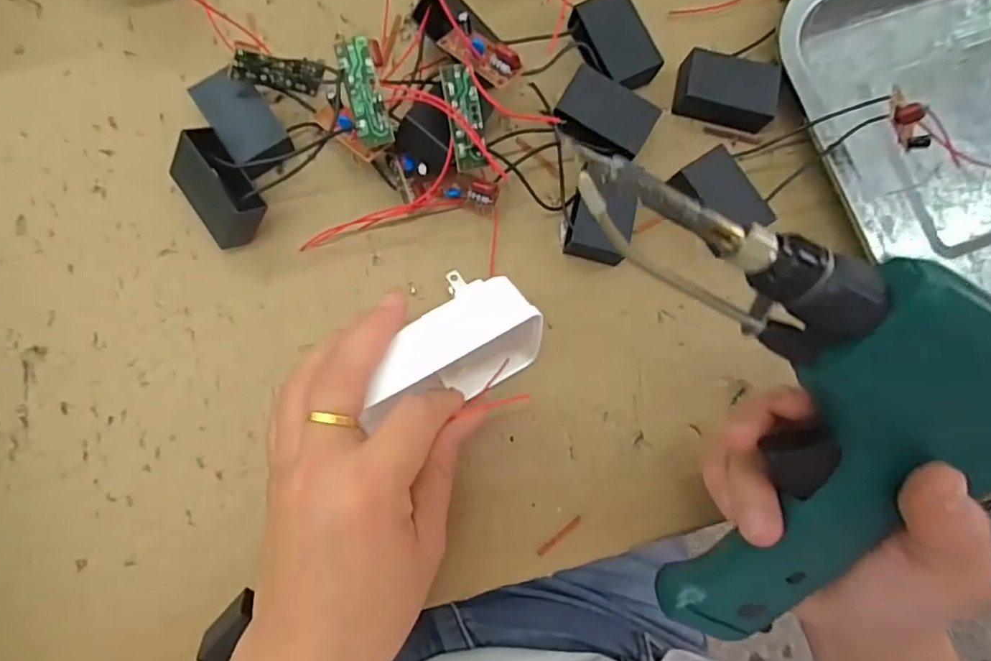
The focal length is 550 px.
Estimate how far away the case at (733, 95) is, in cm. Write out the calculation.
Edges: (676, 80), (778, 102)
Physical size ≈ 5.5 cm
Apparent size = √((778 - 676)² + (102 - 80)²) = 104 px
Distance from the camera = focal length × physical size / apparent size = 550 × 5.5 / 104 = 29.1 cm
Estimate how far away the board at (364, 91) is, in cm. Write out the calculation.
Edges: (347, 38), (379, 149)
Physical size ≈ 5.1 cm
Apparent size = √((379 - 347)² + (149 - 38)²) = 116 px
Distance from the camera = focal length × physical size / apparent size = 550 × 5.1 / 116 = 24.2 cm
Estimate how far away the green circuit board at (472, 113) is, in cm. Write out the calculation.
Edges: (455, 64), (474, 171)
Physical size ≈ 4.9 cm
Apparent size = √((474 - 455)² + (171 - 64)²) = 109 px
Distance from the camera = focal length × physical size / apparent size = 550 × 4.9 / 109 = 24.7 cm
